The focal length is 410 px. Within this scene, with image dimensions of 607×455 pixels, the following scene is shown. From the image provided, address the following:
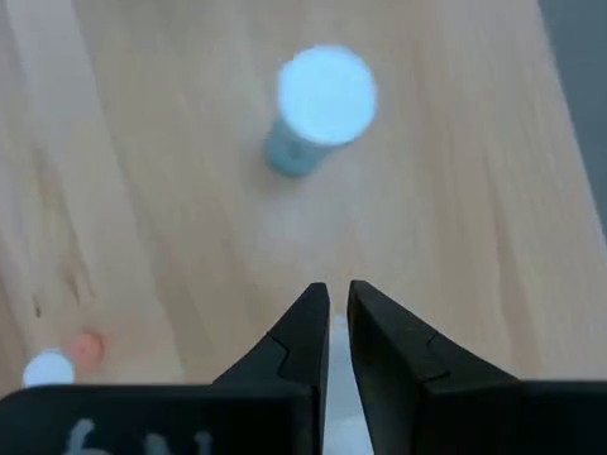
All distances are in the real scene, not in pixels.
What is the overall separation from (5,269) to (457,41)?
0.310m

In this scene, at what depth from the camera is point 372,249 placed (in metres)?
0.173

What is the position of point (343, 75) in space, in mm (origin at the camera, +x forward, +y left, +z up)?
(110, -11, 41)

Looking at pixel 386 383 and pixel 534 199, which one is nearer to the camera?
pixel 386 383

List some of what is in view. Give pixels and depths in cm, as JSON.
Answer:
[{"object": "bluish bottle", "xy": [312, 113], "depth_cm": 10.9}]

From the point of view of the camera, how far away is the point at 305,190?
0.169 metres

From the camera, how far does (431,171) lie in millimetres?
180

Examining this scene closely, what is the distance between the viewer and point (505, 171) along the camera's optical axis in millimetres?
187

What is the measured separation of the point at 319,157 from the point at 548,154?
12.4cm

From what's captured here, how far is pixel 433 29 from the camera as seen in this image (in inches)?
7.23

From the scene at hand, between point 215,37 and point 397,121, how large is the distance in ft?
0.273

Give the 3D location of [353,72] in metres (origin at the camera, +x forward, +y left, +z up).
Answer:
(0.111, -0.013, 0.042)

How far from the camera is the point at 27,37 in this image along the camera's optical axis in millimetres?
287

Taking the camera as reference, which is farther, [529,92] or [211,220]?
[529,92]

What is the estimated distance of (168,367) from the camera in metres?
0.294

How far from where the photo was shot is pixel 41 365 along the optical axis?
0.733 feet

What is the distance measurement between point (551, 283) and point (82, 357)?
0.949 feet

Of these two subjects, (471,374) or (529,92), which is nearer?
(471,374)
